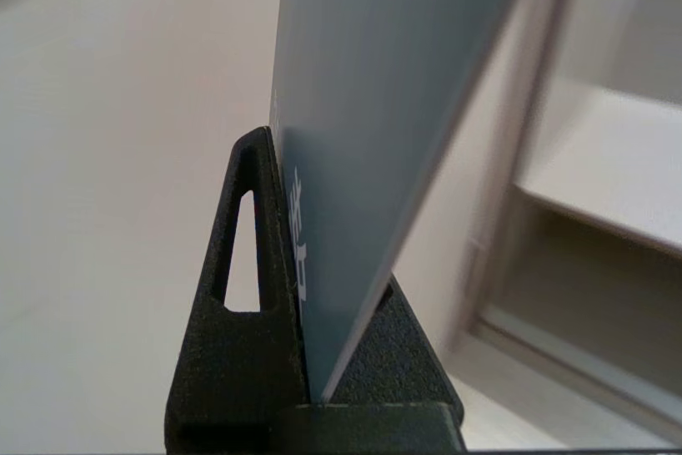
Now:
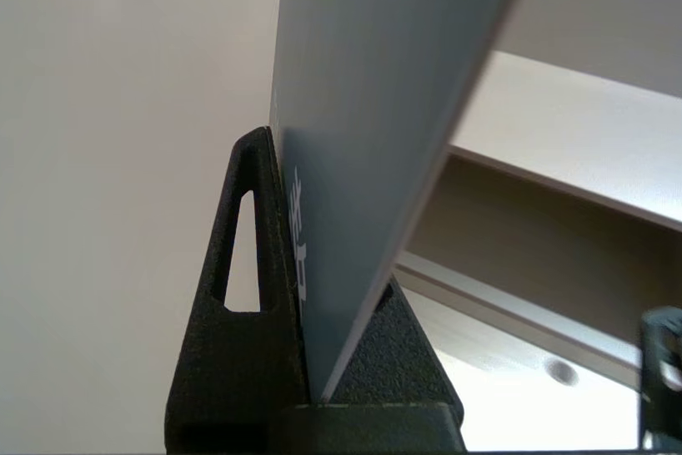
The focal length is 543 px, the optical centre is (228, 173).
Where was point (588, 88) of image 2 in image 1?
out of view
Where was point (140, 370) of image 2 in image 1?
out of view
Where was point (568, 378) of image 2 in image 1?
out of view
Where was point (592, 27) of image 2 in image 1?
out of view
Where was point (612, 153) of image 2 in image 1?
out of view
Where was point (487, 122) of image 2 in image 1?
out of view
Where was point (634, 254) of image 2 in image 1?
out of view
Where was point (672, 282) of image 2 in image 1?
out of view
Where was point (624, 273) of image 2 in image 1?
out of view
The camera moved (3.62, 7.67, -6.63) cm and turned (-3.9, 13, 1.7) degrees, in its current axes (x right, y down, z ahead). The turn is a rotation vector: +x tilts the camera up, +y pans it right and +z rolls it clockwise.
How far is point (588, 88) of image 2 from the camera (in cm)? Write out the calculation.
In image 1: out of view, so can't triangulate
Depth by eye ≈ 114.5 cm
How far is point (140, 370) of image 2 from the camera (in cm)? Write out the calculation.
In image 1: out of view, so can't triangulate
Depth by eye ≈ 71.8 cm
